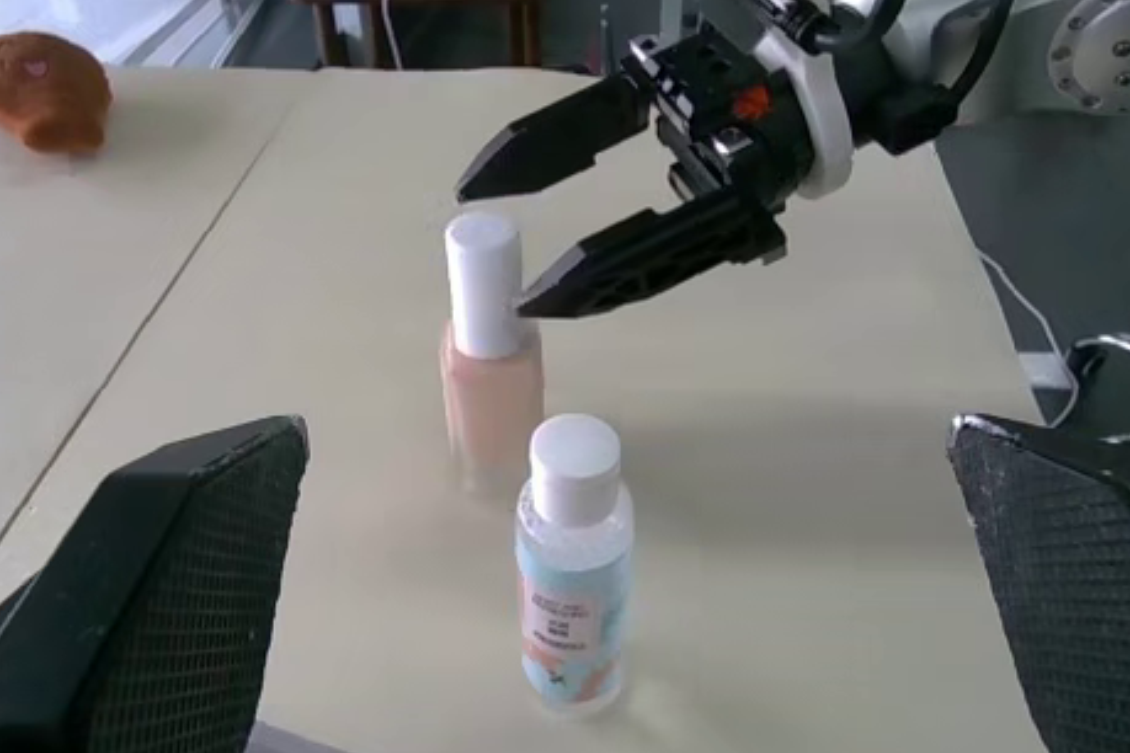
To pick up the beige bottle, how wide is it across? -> It measures about 0.033 m.
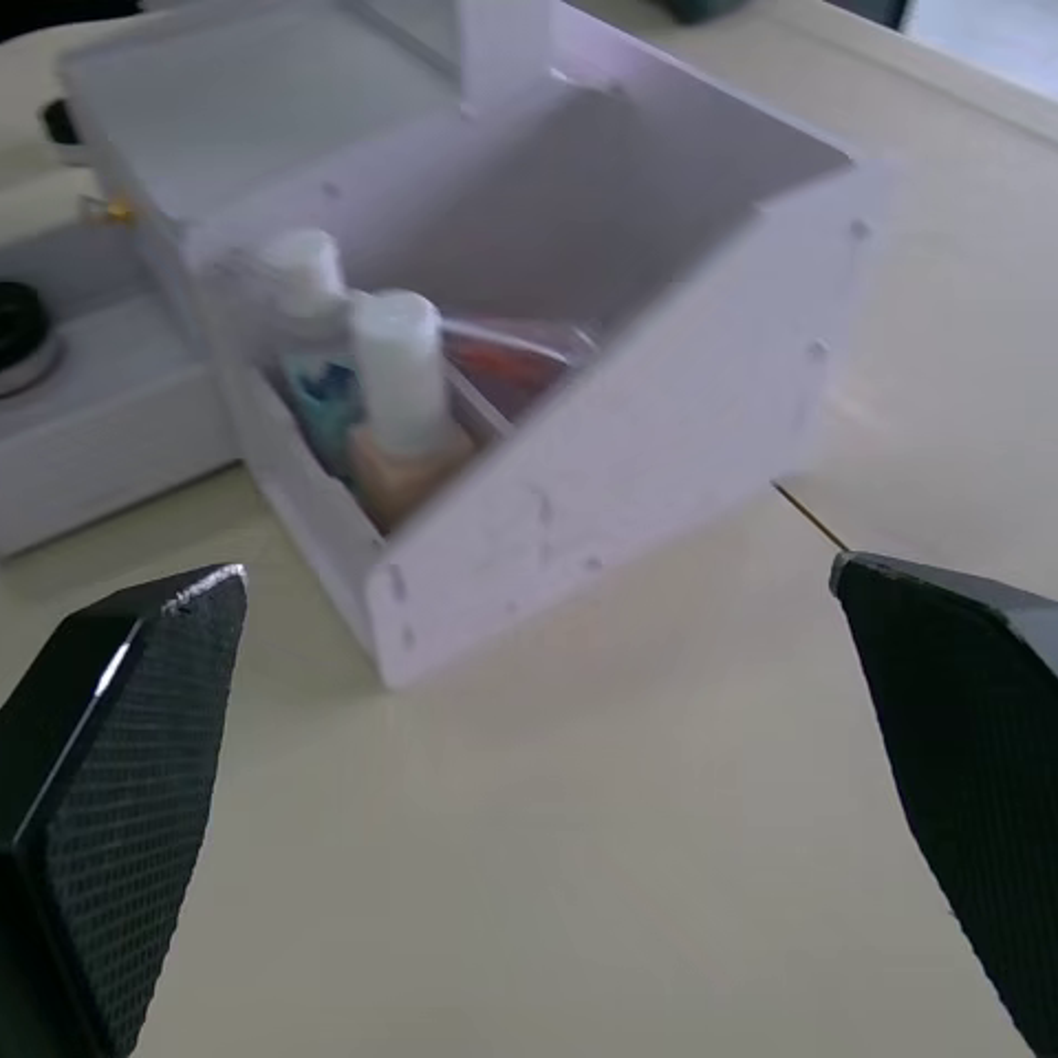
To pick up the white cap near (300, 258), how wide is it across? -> It measures about 0.021 m.
